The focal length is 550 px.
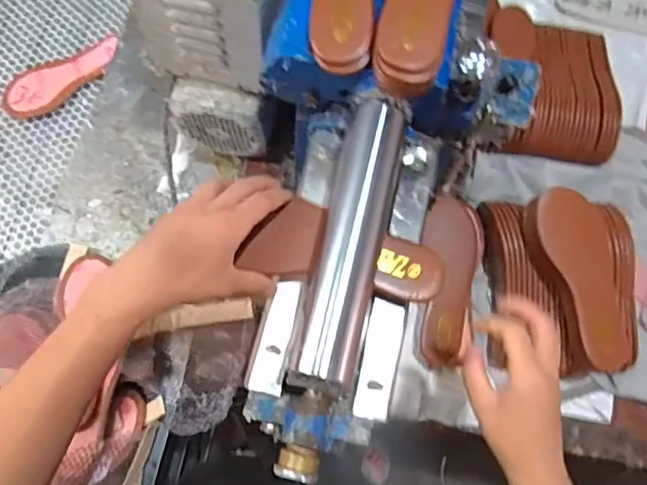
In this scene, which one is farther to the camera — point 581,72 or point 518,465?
point 581,72

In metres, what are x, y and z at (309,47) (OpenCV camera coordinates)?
(-0.013, -0.176, 0.494)

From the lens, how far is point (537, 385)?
0.460 m

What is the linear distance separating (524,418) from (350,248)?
20.1 cm

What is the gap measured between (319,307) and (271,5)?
344mm

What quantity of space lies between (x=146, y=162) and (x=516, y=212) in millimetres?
547

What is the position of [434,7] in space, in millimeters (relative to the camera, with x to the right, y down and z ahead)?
(96, -205, 477)

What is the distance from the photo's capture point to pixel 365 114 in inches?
19.72

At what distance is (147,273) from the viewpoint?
0.421m

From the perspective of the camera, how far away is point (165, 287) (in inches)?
16.78

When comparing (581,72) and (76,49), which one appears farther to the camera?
(76,49)

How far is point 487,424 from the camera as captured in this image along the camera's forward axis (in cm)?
47.3

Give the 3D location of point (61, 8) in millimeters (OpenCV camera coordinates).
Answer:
(-452, -404, 935)

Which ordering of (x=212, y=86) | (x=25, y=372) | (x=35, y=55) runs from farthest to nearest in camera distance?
(x=35, y=55) > (x=212, y=86) > (x=25, y=372)

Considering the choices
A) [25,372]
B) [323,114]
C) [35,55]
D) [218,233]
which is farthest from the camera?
[35,55]

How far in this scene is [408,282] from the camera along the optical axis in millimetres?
502

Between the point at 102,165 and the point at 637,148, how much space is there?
0.807 m

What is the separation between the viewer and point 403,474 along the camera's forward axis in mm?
1434

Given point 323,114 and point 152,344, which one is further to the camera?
point 152,344

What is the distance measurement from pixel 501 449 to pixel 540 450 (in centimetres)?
3.0

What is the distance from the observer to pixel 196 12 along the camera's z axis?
0.561 meters

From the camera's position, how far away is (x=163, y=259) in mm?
427

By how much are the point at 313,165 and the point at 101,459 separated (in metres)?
0.412
